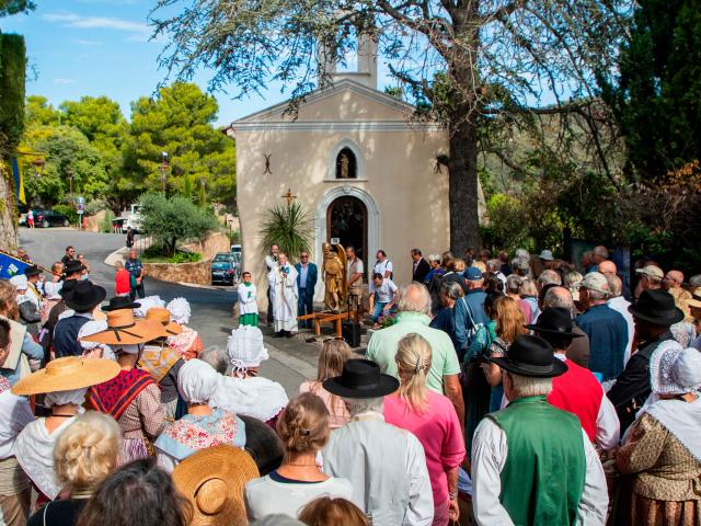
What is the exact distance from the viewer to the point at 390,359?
4.70 m

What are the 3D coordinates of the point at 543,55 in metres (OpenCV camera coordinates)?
(3.98, -4.28, 13.12)

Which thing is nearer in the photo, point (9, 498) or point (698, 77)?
point (9, 498)

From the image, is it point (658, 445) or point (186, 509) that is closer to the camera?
point (186, 509)

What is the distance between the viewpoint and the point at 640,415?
3.66m

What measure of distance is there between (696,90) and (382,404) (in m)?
9.30

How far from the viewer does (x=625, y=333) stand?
19.1 feet

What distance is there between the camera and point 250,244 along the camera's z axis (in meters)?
17.4

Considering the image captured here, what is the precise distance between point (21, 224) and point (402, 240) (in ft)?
138

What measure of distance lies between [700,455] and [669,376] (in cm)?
44

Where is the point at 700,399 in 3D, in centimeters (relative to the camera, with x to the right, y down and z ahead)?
(198, 77, 360)

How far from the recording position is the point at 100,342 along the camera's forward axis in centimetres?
480

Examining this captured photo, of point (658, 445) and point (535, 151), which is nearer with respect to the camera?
point (658, 445)

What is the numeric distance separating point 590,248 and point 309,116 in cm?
814

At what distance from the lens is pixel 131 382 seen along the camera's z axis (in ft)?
13.6

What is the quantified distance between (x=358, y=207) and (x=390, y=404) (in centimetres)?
1437

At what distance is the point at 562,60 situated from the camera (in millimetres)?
13211

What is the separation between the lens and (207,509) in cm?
304

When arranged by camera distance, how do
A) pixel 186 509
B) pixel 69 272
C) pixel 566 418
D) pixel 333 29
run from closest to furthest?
pixel 186 509 < pixel 566 418 < pixel 69 272 < pixel 333 29

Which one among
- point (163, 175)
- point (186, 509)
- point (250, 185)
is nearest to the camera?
point (186, 509)

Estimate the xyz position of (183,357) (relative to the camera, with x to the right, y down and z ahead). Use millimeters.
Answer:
(-1396, 792, 5324)

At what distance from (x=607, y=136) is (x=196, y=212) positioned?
21451mm

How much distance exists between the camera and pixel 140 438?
410cm
